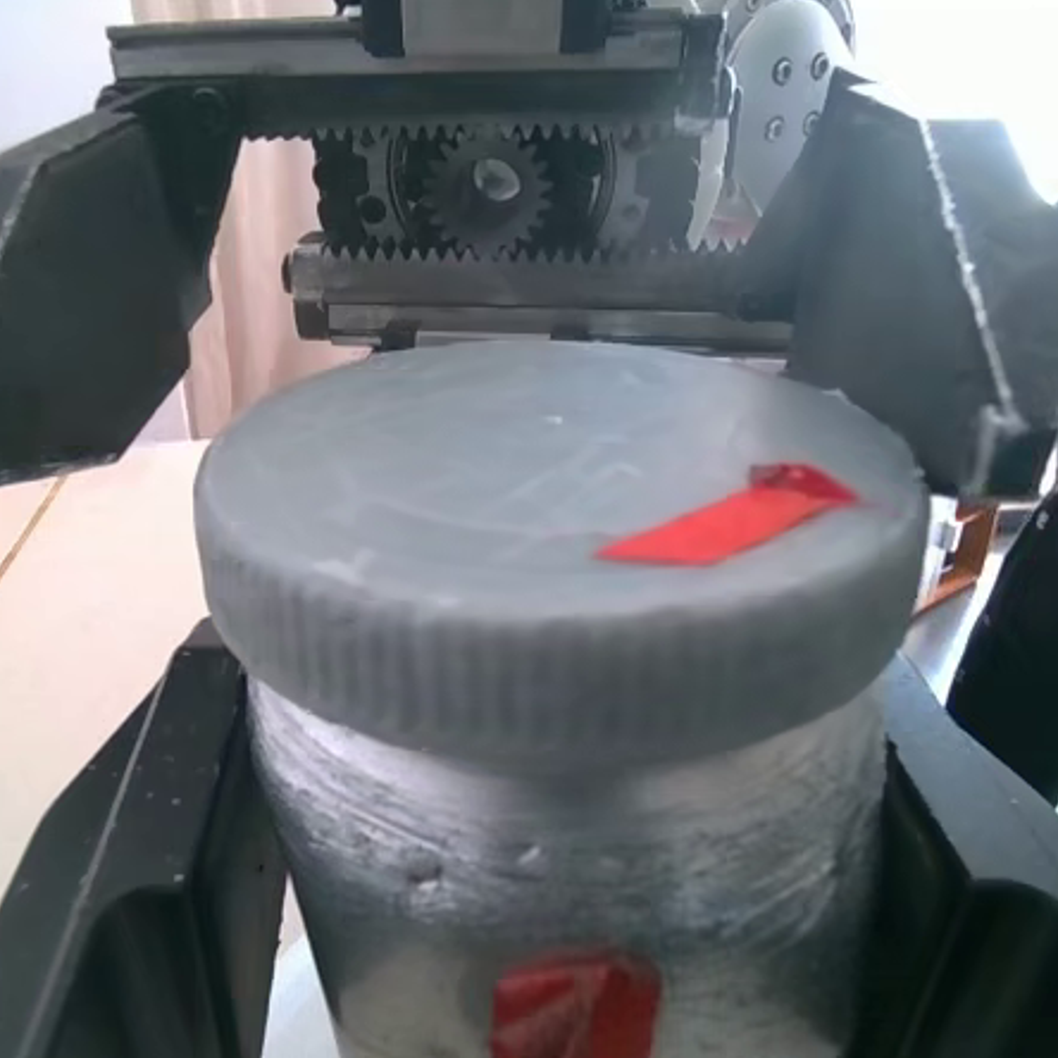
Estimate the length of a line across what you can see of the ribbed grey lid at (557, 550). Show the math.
True size ≈ 4.5 cm
Edge pixels: (201, 550), (920, 550)
Size in pixels = 920 − 201 = 719 px
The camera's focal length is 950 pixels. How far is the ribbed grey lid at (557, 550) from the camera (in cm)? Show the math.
Depth = focal length × true size / size in pixels = 950 × 4.5 / 719 = 5.9 cm
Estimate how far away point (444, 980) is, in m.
0.064
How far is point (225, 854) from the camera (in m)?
0.065
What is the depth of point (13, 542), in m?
0.539
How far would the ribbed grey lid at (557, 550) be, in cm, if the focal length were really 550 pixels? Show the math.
Depth = focal length × true size / size in pixels = 550 × 4.5 / 719 = 3.4 cm
